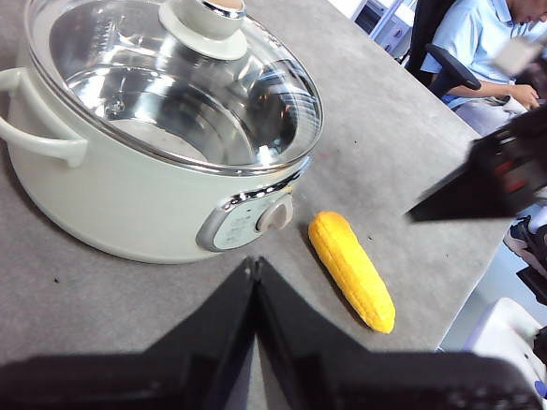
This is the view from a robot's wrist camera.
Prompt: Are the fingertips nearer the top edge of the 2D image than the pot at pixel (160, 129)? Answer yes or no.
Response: No.

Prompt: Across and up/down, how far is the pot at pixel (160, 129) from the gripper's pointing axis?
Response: The alignment correction needed for the pot at pixel (160, 129) in the tool frame is 100 millimetres to the left and 31 millimetres down.

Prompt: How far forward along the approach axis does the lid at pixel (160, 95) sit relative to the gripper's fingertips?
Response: The lid at pixel (160, 95) is 324 millimetres ahead.

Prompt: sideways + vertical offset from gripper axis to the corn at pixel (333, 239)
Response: The sideways and vertical offset from the gripper's axis to the corn at pixel (333, 239) is 84 millimetres to the right and 137 millimetres down.

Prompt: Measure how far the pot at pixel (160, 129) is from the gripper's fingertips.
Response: The pot at pixel (160, 129) is 348 millimetres away.

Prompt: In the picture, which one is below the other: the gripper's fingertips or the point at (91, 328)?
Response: The point at (91, 328) appears below the gripper's fingertips in the picture.

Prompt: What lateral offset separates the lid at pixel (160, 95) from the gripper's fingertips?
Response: For the lid at pixel (160, 95): 96 millimetres to the left.

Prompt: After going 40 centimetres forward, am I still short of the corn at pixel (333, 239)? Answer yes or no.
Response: no

